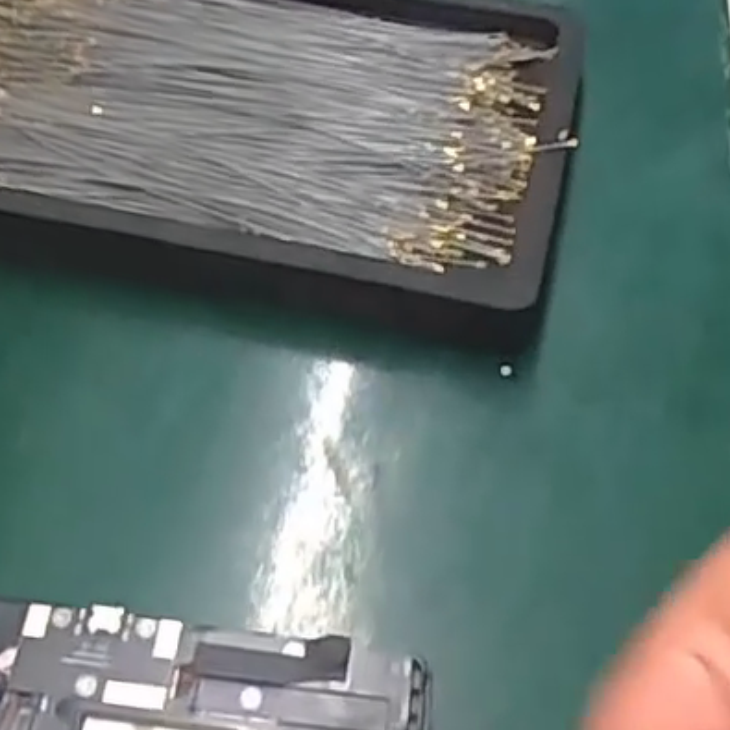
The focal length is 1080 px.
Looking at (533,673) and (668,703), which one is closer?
(668,703)

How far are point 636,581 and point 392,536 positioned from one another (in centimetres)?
6.5

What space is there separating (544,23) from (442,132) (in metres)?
0.076

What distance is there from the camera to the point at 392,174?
0.354 m

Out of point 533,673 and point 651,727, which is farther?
point 533,673

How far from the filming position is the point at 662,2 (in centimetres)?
45.0

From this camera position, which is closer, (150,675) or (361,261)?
(150,675)

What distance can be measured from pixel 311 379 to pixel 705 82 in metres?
0.206

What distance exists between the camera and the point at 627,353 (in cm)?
33.2

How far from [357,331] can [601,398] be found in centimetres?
7.6

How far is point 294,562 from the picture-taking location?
29.0 cm

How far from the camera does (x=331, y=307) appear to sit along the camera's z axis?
33.2cm

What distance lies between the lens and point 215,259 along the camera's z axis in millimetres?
329

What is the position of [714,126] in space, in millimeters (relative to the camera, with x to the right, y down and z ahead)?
(128, -88, 402)

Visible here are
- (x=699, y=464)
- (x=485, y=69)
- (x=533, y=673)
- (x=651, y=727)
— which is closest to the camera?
(x=651, y=727)

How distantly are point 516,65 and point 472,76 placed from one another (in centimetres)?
1.9

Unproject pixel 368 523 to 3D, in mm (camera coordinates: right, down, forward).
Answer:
(1, 43, 295)

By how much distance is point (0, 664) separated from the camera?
0.244 metres

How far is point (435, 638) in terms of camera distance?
0.273 m

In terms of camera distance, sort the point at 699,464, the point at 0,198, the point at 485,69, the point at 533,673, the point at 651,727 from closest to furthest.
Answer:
the point at 651,727
the point at 533,673
the point at 699,464
the point at 0,198
the point at 485,69

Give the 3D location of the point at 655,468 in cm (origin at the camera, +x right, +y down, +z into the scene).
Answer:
(8.2, 2.9, 31.0)

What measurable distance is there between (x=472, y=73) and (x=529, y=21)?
0.037m

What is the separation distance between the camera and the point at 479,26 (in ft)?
1.340
